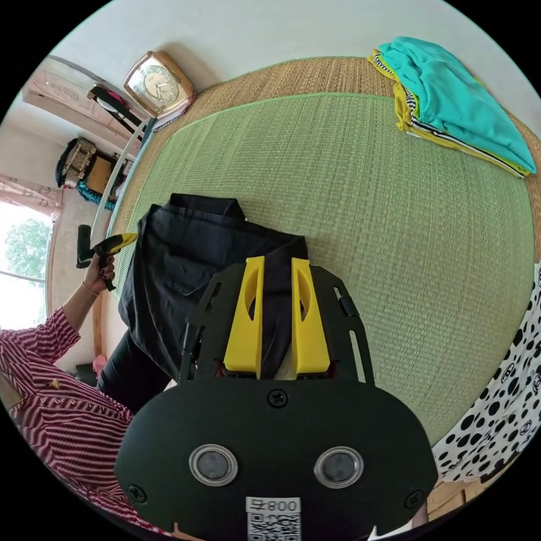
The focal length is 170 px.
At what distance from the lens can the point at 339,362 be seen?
0.061 metres

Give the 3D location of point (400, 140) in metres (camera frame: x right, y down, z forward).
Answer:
(0.208, -0.207, 0.179)

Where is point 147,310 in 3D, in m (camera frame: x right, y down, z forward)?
(-0.292, 0.095, 0.348)

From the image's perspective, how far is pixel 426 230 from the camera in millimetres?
163

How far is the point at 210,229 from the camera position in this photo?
0.947 feet

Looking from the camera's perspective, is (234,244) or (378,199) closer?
(378,199)

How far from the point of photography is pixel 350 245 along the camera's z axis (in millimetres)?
207

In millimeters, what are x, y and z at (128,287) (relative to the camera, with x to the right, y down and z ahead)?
(-410, 53, 402)

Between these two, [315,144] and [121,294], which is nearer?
[315,144]

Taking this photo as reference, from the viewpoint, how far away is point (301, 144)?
253mm

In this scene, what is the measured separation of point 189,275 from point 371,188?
1.078 ft

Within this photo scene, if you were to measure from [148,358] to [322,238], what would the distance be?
51.4 centimetres

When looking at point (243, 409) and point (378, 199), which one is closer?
point (243, 409)

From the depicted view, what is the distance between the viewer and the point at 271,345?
0.216m

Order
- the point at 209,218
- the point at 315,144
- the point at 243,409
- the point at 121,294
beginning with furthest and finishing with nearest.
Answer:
the point at 121,294 → the point at 209,218 → the point at 315,144 → the point at 243,409

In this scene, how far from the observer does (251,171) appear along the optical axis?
28.8 centimetres

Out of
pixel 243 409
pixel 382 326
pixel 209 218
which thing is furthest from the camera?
pixel 209 218

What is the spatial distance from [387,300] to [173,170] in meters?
0.590

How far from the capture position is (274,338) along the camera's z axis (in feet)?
0.709

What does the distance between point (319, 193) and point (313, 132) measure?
136mm

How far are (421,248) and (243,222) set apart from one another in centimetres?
24.9

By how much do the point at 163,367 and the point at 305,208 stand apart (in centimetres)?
41.7

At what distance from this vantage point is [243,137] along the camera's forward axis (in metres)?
0.308
